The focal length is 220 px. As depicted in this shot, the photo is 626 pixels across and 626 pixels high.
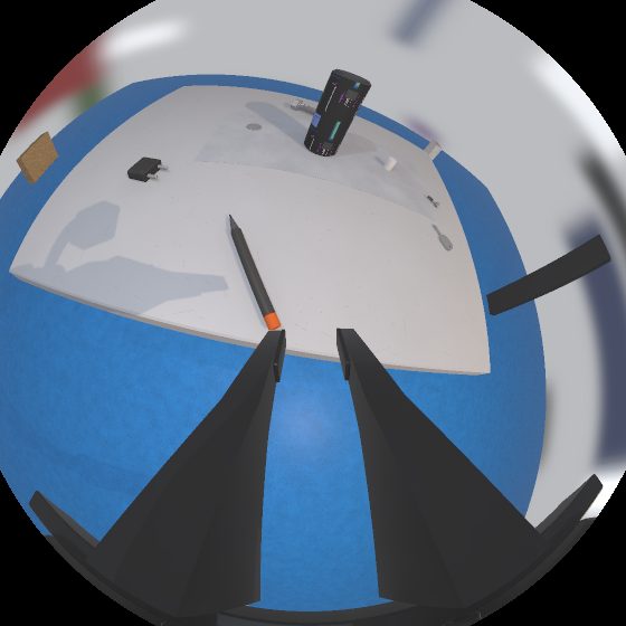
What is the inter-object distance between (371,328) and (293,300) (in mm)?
76

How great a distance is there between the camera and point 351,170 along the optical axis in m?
0.272

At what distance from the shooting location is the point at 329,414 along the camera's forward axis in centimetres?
98.2

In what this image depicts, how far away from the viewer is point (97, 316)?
74.3 centimetres

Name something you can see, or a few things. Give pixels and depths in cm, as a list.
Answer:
- pen [254,277]: 16.5 cm
- coin [254,126]: 24.8 cm
- cap [389,163]: 29.5 cm
- can [335,112]: 19.1 cm
- plug [145,169]: 15.9 cm
- key [444,239]: 28.4 cm

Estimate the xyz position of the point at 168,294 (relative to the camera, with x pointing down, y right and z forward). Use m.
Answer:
(-0.015, -0.117, 0.149)

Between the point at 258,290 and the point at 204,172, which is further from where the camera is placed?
the point at 204,172

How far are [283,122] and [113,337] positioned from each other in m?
1.147

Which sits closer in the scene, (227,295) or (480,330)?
(227,295)

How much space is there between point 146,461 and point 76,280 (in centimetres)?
104.3

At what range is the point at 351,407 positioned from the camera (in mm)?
1025

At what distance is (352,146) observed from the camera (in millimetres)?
304

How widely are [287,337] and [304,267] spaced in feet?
0.215

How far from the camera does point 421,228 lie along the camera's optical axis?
277 millimetres

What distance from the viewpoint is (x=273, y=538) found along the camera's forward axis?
0.670m

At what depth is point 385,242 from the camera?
0.239m

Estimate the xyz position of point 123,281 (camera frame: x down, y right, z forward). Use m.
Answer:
(-0.028, -0.165, 0.138)

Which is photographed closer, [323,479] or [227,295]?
[227,295]
